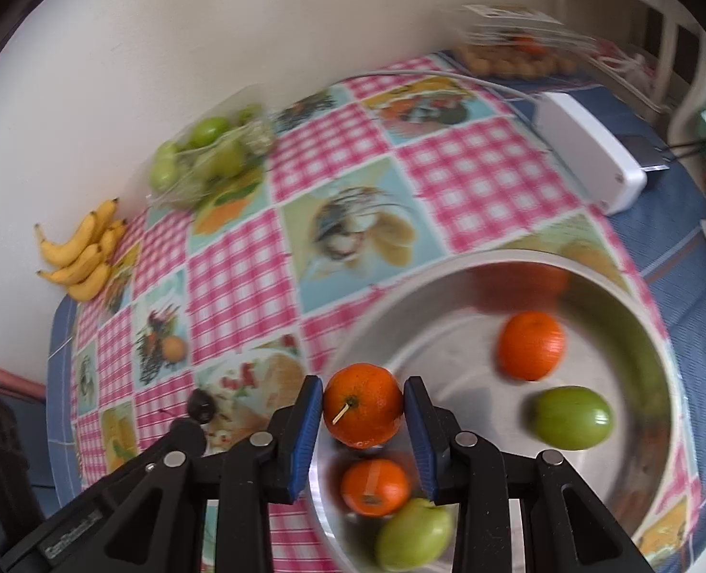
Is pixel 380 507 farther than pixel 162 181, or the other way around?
pixel 162 181

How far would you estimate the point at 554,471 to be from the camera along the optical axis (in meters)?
0.055

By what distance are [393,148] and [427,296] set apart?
0.162 metres

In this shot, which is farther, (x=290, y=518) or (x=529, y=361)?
(x=290, y=518)

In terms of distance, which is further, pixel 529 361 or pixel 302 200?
pixel 302 200

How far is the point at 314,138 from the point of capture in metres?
0.305

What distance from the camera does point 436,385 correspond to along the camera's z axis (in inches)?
6.74

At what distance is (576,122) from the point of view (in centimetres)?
15.5

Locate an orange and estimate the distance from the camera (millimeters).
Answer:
(364, 405), 115 millimeters

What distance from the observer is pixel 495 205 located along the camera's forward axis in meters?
0.203

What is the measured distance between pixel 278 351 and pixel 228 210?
18.0 centimetres

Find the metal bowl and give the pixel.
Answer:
(661, 352)

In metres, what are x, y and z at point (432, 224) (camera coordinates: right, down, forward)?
(0.060, -0.048, 0.215)

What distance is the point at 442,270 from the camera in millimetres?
163

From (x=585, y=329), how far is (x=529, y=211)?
0.099m

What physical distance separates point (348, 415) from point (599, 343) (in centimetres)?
16.2

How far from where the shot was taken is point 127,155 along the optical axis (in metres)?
0.332

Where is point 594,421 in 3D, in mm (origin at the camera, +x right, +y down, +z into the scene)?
(126, 68, 102)

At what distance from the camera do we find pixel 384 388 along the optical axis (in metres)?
0.120
